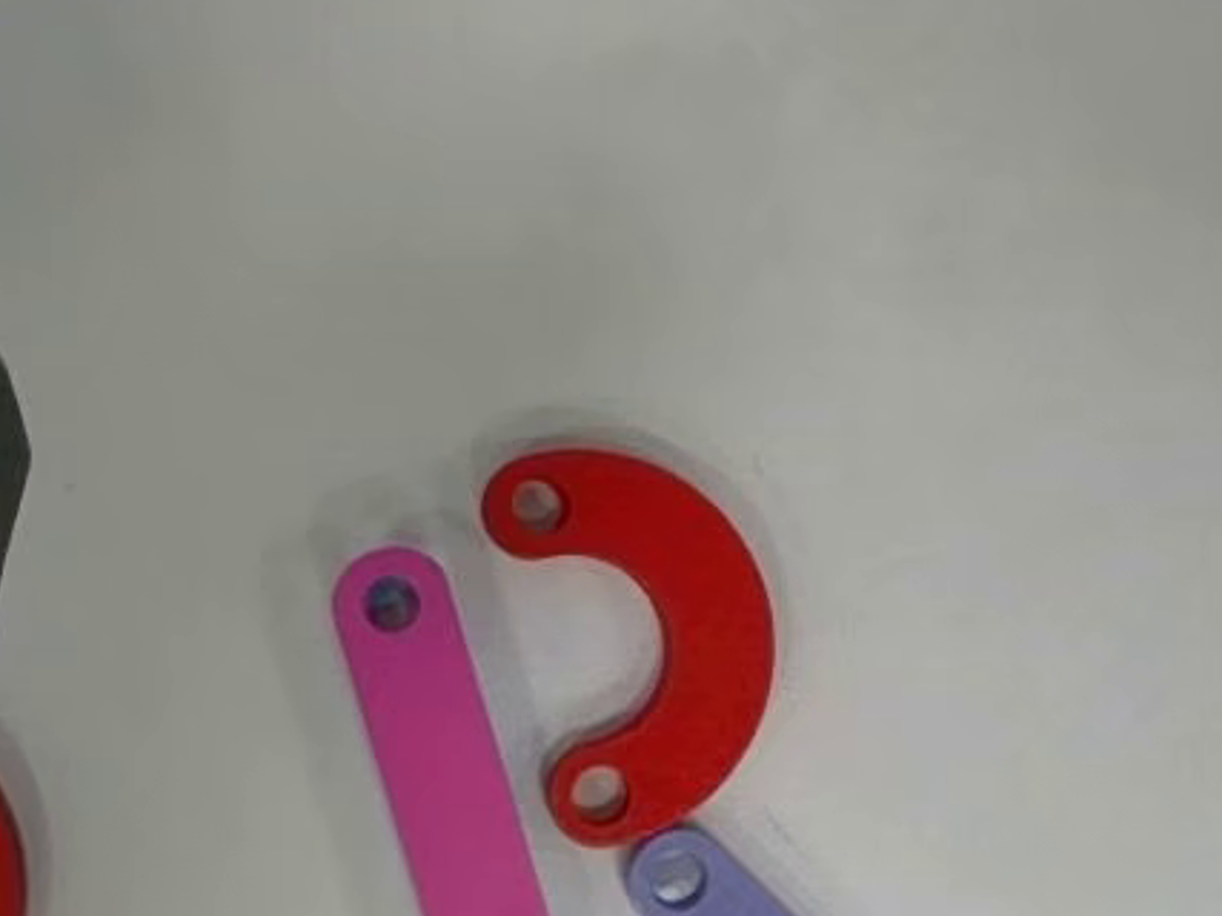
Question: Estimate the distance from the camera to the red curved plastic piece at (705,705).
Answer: Its depth is about 319 mm.

